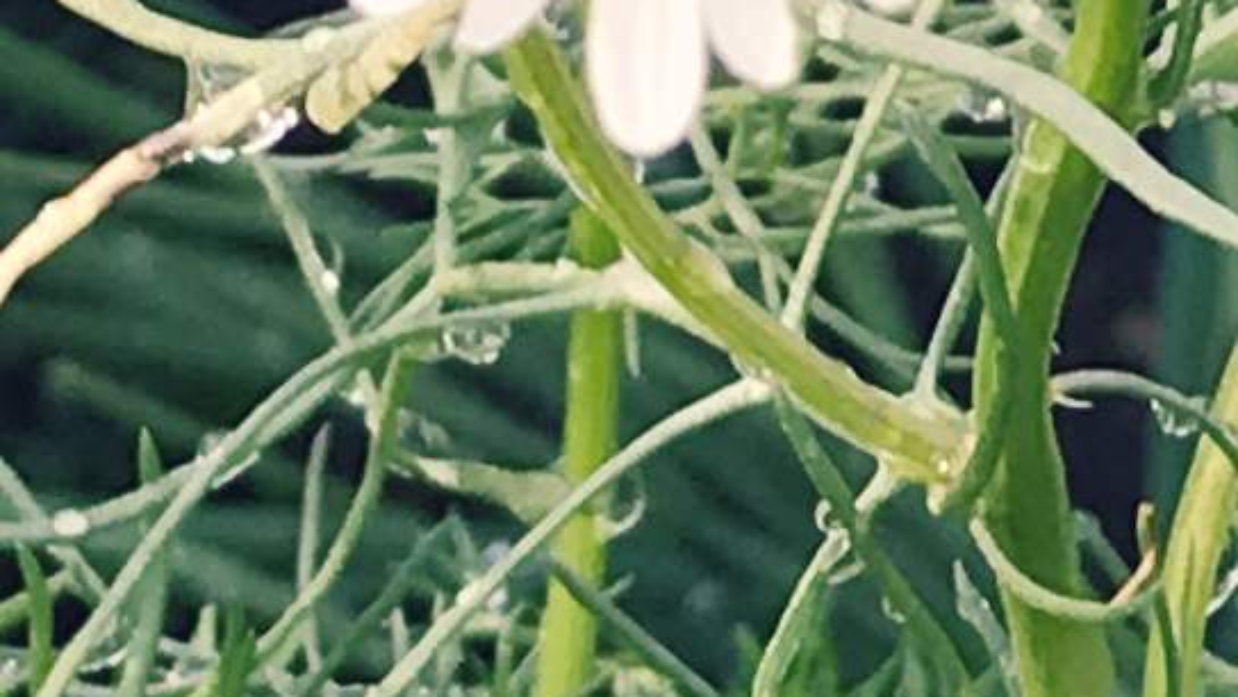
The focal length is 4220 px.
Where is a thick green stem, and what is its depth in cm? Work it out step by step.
Location: (720, 292)
Opposite edges: (506, 64), (947, 488)
Span in pixels = √((947 − 506)² + (488 − 64)²) = 612 px
Real span ≈ 1.6 cm
Depth = focal length × real span / span in pixels = 4220 × 1.6 / 612 = 11.0 cm
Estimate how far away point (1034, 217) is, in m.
0.114
